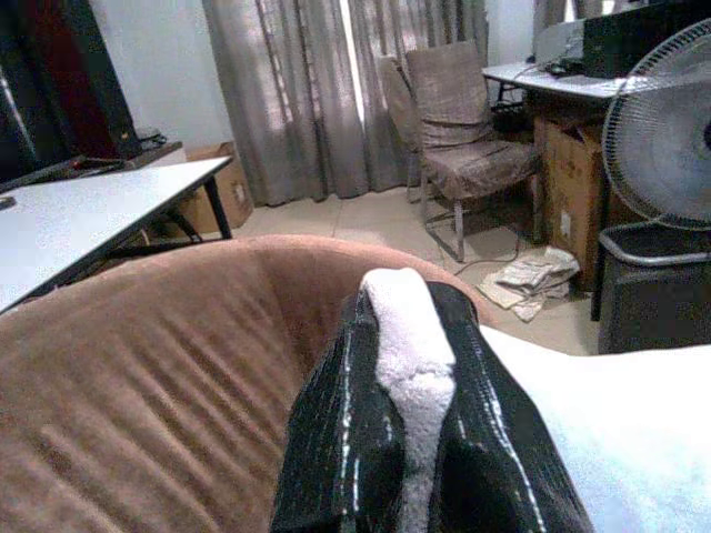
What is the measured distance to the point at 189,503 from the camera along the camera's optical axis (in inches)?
19.66

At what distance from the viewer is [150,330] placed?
1.779 ft

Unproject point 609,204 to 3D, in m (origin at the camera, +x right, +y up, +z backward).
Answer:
(0.689, 0.172, -1.239)

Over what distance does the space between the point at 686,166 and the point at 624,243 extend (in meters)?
0.22

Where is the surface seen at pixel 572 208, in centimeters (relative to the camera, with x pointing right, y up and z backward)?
(71.3, 19.8, -150.1)

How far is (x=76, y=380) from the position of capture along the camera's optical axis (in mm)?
473

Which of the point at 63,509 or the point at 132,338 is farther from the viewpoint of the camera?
the point at 132,338

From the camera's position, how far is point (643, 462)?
10.4cm

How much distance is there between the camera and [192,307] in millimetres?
582

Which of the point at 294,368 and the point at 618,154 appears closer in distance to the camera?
the point at 294,368

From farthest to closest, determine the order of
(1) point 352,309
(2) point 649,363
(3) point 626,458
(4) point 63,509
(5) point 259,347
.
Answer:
(5) point 259,347 → (4) point 63,509 → (2) point 649,363 → (3) point 626,458 → (1) point 352,309

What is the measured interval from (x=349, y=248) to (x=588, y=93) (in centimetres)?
87.3

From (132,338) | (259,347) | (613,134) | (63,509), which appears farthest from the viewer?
(613,134)

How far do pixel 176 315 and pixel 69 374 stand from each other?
0.13 m

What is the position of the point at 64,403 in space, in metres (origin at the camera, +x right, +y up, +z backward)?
(-0.292, -0.136, -0.456)

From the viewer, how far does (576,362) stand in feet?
0.40

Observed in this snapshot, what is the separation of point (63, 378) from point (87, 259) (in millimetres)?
293

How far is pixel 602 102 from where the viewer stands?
1.09 m

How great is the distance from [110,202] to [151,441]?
65.2 centimetres

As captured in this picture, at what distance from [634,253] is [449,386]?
1228mm

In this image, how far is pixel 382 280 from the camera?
0.08 metres

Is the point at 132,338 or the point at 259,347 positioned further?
the point at 259,347

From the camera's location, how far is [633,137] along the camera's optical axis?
1011 millimetres
